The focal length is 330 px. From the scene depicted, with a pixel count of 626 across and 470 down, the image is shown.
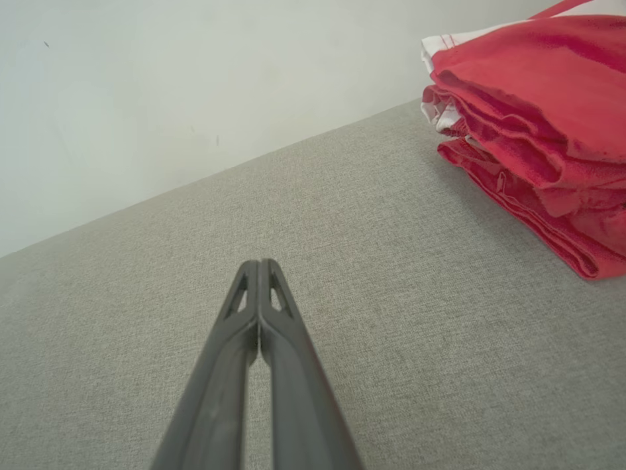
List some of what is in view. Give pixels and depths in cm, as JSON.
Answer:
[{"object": "garment", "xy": [562, 129], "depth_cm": 15.3}]

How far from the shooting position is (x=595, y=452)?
12.8cm

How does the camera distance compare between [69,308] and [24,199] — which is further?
[24,199]

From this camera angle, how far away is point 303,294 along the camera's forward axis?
216 millimetres

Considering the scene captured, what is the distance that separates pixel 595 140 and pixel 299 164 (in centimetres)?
26.1

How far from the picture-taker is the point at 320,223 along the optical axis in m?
0.27

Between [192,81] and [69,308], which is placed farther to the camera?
[192,81]

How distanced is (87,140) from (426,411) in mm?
676

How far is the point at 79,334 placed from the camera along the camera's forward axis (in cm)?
24.1

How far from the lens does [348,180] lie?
30.9 cm

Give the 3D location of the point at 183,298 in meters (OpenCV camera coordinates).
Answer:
(-0.102, 0.050, 0.242)

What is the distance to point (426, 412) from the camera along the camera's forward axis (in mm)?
151

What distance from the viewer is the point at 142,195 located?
24.91 inches

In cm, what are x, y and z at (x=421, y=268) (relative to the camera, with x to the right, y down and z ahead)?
(6.7, 2.1, 21.1)

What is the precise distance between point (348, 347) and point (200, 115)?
524 millimetres

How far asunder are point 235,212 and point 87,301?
0.16m

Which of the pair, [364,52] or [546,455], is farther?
[364,52]

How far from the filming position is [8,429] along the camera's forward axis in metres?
0.19
